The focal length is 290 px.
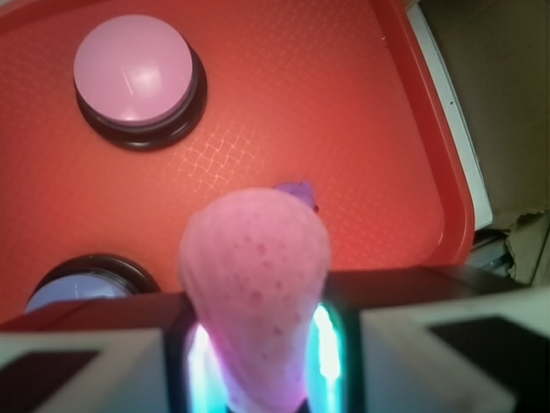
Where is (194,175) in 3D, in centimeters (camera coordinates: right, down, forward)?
(-5.6, -2.2, 19.7)

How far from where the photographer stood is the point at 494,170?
253mm

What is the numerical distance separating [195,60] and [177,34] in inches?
0.69

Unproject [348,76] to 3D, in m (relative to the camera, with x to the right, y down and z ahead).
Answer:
(0.059, -0.104, 0.230)

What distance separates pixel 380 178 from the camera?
0.754ft

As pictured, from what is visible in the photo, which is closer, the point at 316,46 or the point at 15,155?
the point at 15,155

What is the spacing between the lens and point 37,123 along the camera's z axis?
0.577 feet

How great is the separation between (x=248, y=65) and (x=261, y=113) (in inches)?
1.49

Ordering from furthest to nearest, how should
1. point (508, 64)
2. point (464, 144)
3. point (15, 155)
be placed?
point (464, 144) → point (508, 64) → point (15, 155)

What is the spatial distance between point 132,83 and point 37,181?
93mm

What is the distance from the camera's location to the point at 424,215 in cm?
23.7

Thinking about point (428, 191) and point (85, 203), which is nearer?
point (85, 203)

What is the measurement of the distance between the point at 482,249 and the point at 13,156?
14.57 inches

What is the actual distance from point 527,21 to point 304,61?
16.9cm

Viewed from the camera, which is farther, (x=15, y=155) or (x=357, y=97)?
(x=357, y=97)

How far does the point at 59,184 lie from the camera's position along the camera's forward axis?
17.7 cm

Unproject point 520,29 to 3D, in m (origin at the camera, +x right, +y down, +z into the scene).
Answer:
(0.185, -0.133, 0.194)

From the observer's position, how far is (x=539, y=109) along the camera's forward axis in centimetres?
20.3

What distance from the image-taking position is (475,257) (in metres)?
0.242

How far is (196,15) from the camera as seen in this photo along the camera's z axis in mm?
205

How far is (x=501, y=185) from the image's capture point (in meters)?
0.250

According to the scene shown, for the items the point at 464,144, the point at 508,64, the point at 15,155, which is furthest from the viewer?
the point at 464,144

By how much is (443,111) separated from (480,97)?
0.156 feet
